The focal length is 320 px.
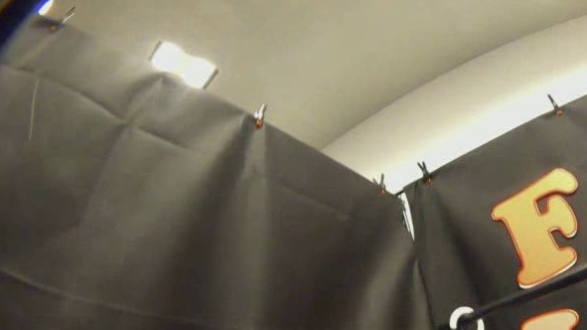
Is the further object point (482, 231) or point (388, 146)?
point (388, 146)

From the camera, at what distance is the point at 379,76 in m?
2.12

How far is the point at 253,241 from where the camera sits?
0.68 metres

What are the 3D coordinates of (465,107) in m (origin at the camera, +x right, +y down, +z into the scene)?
(1.015, -0.448, 1.748)

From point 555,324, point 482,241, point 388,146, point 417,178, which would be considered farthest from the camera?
point 388,146

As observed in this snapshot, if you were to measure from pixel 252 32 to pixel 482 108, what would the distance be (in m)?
1.48

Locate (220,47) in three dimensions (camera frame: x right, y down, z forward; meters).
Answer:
(-0.524, -0.836, 1.857)

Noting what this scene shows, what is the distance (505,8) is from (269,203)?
1.92 m

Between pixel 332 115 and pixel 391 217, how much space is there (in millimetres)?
1548

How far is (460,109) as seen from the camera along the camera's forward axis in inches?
69.86

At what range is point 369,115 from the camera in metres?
2.48

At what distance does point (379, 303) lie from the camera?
741 millimetres

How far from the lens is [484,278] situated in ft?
2.33

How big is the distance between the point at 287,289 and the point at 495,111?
63.25 inches

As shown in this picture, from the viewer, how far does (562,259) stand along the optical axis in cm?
52.1

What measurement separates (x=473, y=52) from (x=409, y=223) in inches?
61.65

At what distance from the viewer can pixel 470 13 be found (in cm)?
157.3

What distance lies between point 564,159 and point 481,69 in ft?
4.79

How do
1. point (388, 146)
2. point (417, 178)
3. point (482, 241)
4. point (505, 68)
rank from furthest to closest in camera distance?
point (388, 146) > point (505, 68) > point (417, 178) > point (482, 241)

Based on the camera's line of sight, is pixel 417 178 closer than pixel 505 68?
Yes

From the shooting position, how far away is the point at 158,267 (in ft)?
1.70

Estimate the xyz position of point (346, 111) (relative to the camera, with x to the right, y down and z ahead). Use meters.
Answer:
(0.382, -0.470, 2.437)
